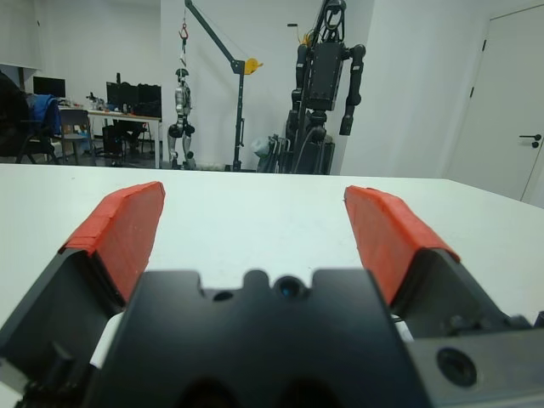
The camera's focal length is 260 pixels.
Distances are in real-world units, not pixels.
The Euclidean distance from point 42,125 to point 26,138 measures 0.5 ft.
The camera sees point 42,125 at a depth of 6.4 ft.
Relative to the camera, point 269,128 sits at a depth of 8.7 ft.
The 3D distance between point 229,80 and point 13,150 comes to 6.0 ft.
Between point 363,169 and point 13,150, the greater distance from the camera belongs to point 363,169.
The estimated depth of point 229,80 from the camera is 8.0 ft.
